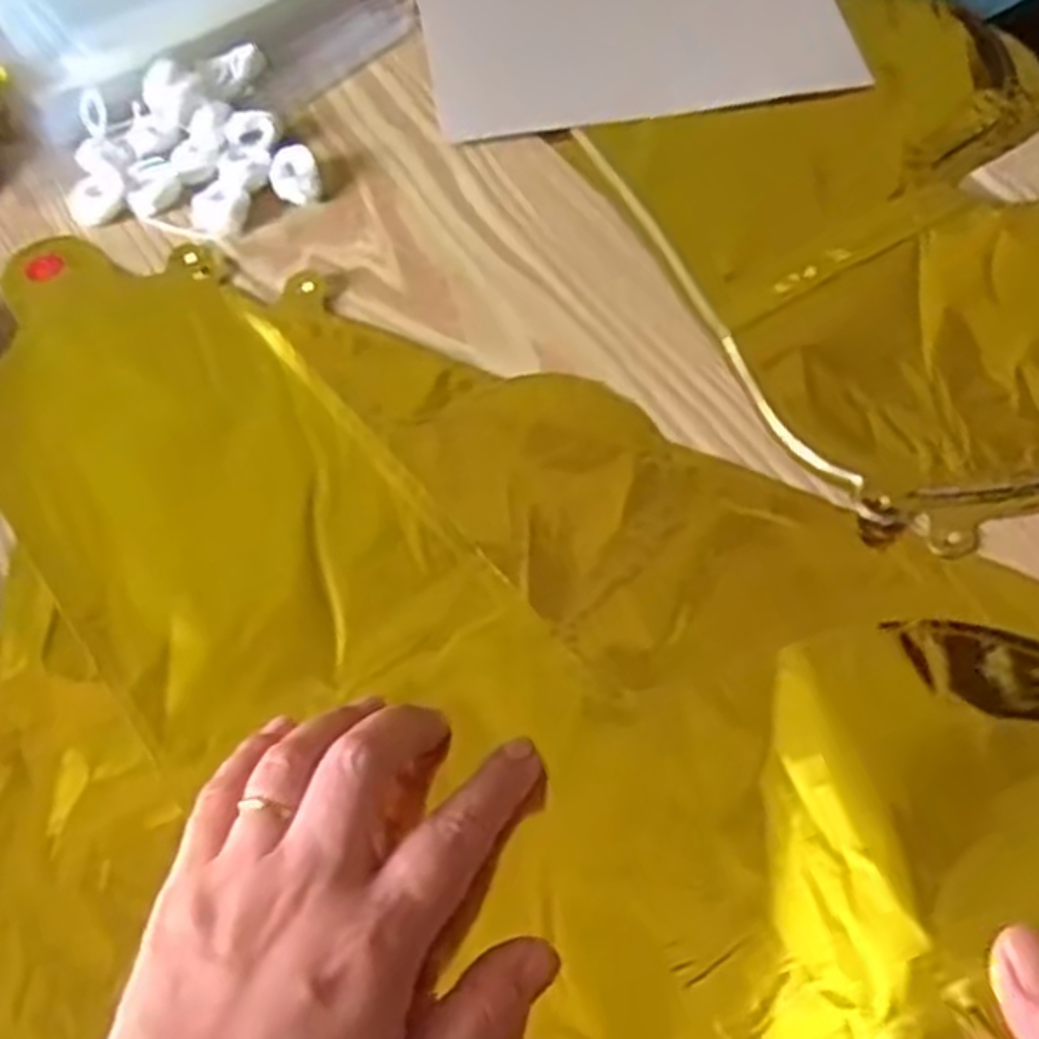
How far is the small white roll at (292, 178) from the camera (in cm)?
45.4
